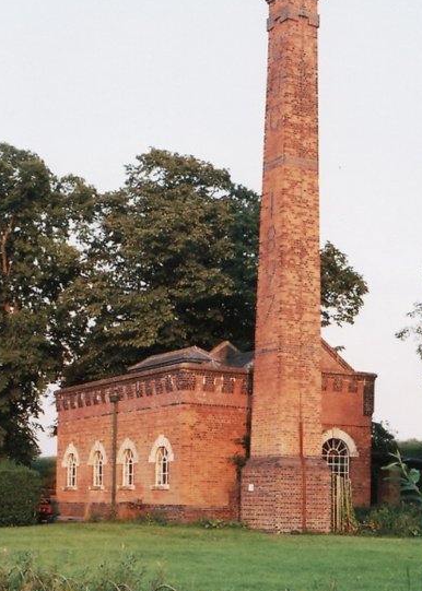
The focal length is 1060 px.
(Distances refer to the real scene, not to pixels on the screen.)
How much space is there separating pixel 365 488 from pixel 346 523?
5038 mm

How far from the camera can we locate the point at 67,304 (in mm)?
45157

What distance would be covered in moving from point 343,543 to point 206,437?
30.7 feet

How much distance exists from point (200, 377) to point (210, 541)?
8.95m

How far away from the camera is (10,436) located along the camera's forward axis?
46990 millimetres

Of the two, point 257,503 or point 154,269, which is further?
point 154,269

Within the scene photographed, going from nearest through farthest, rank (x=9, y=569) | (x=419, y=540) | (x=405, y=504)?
(x=9, y=569)
(x=419, y=540)
(x=405, y=504)

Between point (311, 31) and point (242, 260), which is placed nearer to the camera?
point (311, 31)

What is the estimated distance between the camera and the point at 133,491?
36422 mm

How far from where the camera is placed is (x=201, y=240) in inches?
1750

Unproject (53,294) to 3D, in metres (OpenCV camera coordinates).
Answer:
(-7.08, -0.05, 47.91)

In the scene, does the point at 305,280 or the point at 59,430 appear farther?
the point at 59,430

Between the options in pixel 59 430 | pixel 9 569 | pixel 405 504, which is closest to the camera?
pixel 9 569

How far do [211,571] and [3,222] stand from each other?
1317 inches

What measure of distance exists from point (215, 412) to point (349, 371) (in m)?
5.68

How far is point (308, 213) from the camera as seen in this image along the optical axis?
102 feet

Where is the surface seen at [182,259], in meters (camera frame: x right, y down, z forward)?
(-1.23, -1.53, 45.23)

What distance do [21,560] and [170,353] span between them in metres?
25.4

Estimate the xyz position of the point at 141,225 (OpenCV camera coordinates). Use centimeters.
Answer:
(-295, -297, 4540)

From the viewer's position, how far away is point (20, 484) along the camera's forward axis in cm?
3442

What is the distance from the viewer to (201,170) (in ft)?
157

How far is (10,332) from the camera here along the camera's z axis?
44737 millimetres

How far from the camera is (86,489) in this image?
40639 mm
